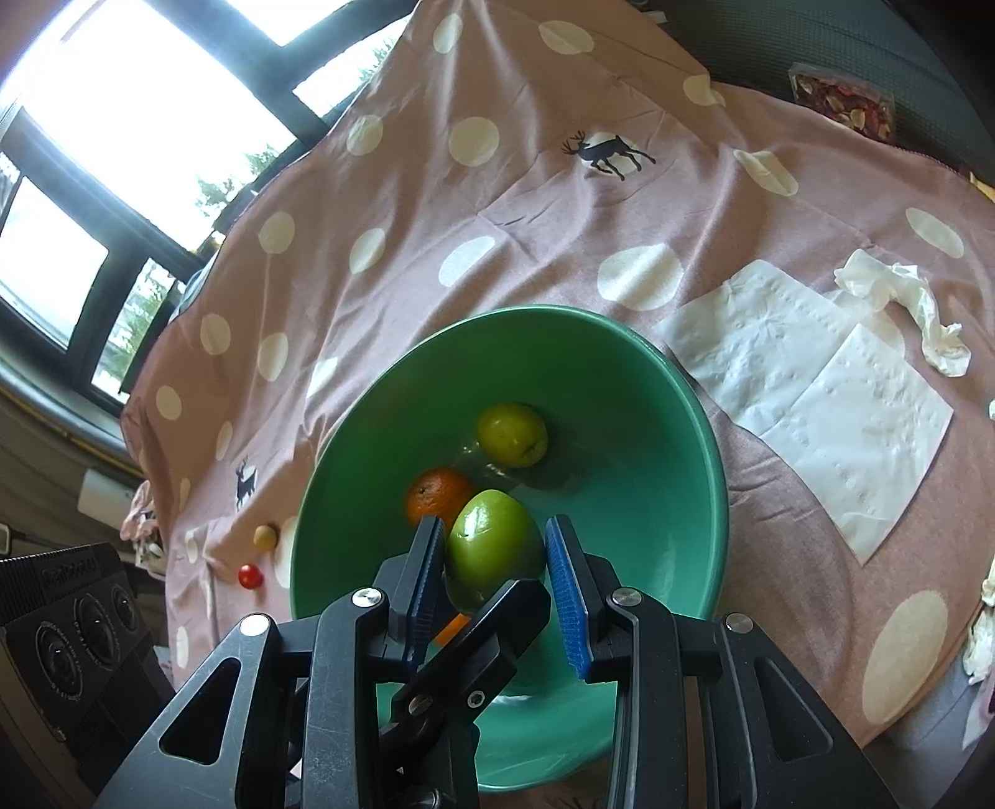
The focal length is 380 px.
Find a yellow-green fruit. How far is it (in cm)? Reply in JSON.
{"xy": [512, 434], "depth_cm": 20.1}
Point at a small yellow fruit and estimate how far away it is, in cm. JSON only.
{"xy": [265, 536], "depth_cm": 32.3}
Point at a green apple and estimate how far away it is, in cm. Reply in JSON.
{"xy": [490, 545], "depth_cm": 10.5}
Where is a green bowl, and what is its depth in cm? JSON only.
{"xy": [677, 398], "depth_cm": 11.1}
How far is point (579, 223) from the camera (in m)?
0.29
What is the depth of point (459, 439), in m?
0.23
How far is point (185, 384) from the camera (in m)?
0.52
